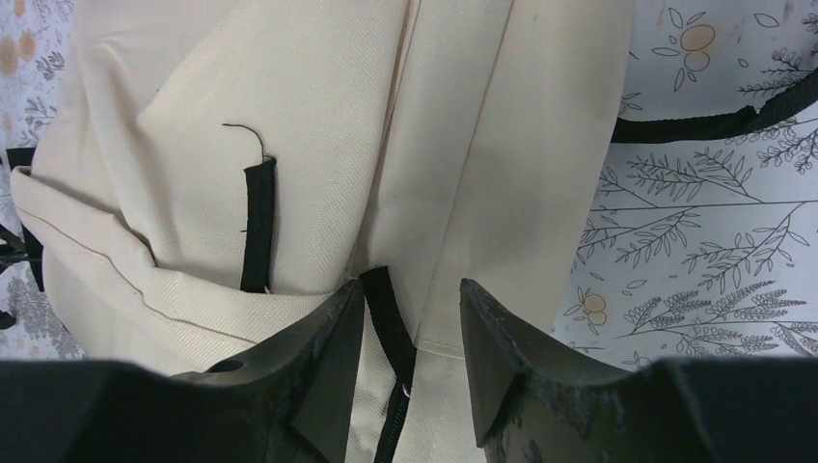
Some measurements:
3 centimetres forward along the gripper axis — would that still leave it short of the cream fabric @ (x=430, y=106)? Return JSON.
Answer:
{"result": true}
